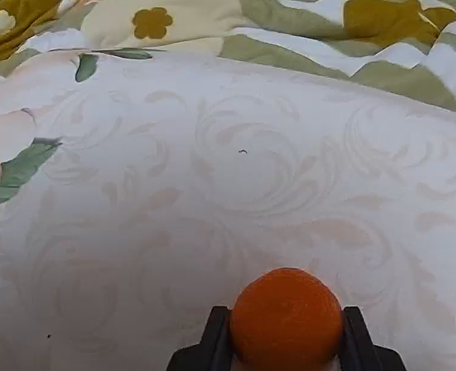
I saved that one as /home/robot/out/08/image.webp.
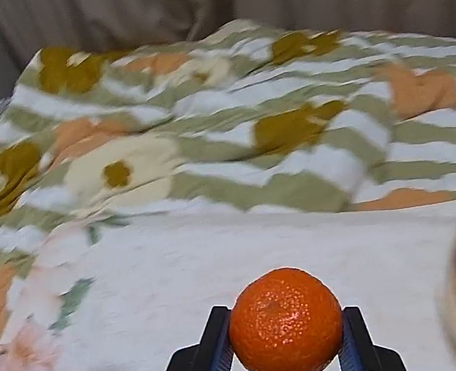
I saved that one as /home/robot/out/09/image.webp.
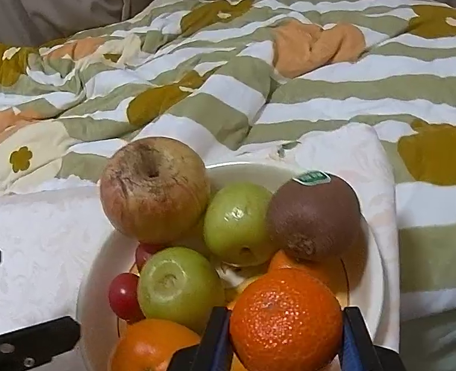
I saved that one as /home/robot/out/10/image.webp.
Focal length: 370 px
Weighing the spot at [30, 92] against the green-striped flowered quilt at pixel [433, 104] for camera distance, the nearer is the green-striped flowered quilt at pixel [433, 104].
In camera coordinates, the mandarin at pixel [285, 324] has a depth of 9.6cm.
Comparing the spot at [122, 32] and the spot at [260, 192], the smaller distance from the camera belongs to the spot at [260, 192].
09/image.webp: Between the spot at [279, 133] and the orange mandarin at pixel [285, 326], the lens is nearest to the orange mandarin at pixel [285, 326].
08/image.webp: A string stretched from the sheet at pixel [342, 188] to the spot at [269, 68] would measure 9.6cm.
